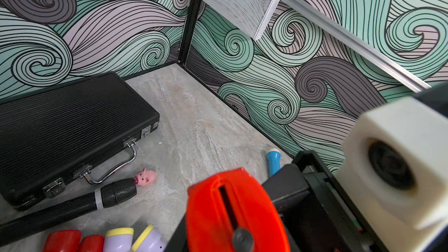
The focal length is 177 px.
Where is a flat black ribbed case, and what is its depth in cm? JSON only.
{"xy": [58, 134], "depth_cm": 35.9}
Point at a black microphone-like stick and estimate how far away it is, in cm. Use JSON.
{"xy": [58, 211], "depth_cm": 31.3}
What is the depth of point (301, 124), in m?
0.70
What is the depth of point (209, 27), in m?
0.71
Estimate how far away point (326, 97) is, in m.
0.62
